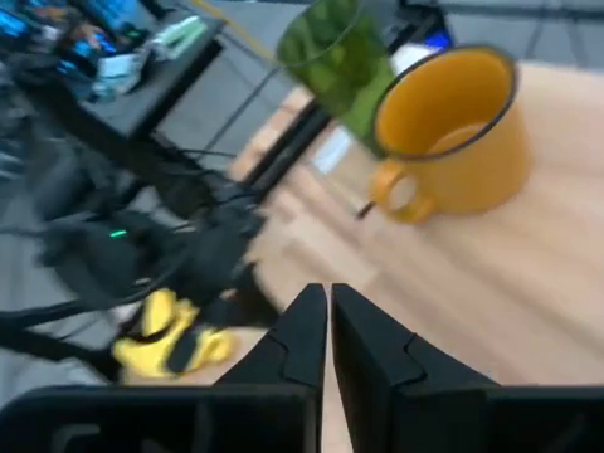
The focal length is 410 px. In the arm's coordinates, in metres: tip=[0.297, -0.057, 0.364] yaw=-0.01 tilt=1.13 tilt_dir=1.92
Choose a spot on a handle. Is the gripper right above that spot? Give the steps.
Handle: at (415, 212)
Spot straight below the gripper: (531, 438)
Gap right in the image ≈ -0.029 m
Gap up in the image ≈ 0.175 m
Image right, in the arm's axes = (cos(yaw), sin(yaw)) = (cos(-0.01), sin(-0.01)) = (1.000, -0.010)
Image up, in the arm's axes = (-sin(yaw), cos(yaw)) = (0.010, 1.000)
Move = gap right × image right + gap up × image up = -0.029 × (1.000, -0.010) + 0.175 × (0.010, 1.000) = (-0.027, 0.175) m
New position = tip + move = (0.297, -0.057) + (-0.027, 0.175) = (0.270, 0.118) m
Length of the move = √((-0.027)² + 0.175²) = 0.177 m
Lined up (within 0.02 m)? 0.177 ≥ 0.02, so no
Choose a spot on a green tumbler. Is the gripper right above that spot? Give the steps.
Green tumbler: at (331, 49)
Spot straight below the gripper: (531, 438)
Gap right in the image ≈ -0.035 m
Gap up in the image ≈ 0.280 m
Image right, in the arm's axes = (cos(yaw), sin(yaw)) = (cos(-0.01), sin(-0.01)) = (1.000, -0.010)
Image up, in the arm's axes = (-sin(yaw), cos(yaw)) = (0.010, 1.000)
Move = gap right × image right + gap up × image up = -0.035 × (1.000, -0.010) + 0.280 × (0.010, 1.000) = (-0.032, 0.280) m
New position = tip + move = (0.297, -0.057) + (-0.032, 0.280) = (0.265, 0.223) m
Length of the move = √((-0.032)² + 0.280²) = 0.282 m
Lined up (within 0.02 m)? 0.282 ≥ 0.02, so no
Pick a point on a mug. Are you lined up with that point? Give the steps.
Mug: at (449, 121)
Spot straight below the gripper: (531, 438)
Gap right in the image ≈ 0.023 m, after correcting for the viewing angle (in raw pixels, the point is left of the landing spot)
Gap up in the image ≈ 0.245 m
Image right, in the arm's axes = (cos(yaw), sin(yaw)) = (cos(-0.01), sin(-0.01)) = (1.000, -0.010)
Image up, in the arm's axes = (-sin(yaw), cos(yaw)) = (0.010, 1.000)
Move = gap right × image right + gap up × image up = 0.023 × (1.000, -0.010) + 0.245 × (0.010, 1.000) = (0.025, 0.245) m
New position = tip + move = (0.297, -0.057) + (0.025, 0.245) = (0.322, 0.188) m
Length of the move = √(0.025² + 0.245²) = 0.246 m
Lined up (within 0.02 m)? 0.246 ≥ 0.02, so no
